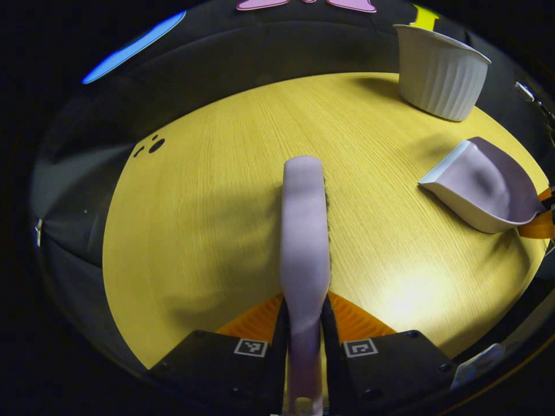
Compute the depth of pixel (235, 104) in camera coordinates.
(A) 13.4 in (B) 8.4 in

(A)

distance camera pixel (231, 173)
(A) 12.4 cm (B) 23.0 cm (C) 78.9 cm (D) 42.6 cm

(B)

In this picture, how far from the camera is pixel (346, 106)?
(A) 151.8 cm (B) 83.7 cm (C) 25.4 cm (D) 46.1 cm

(C)

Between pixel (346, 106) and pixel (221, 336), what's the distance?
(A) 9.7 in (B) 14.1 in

(B)

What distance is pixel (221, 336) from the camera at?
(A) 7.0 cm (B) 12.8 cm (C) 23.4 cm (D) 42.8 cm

(A)

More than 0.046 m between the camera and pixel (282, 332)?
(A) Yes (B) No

(A)

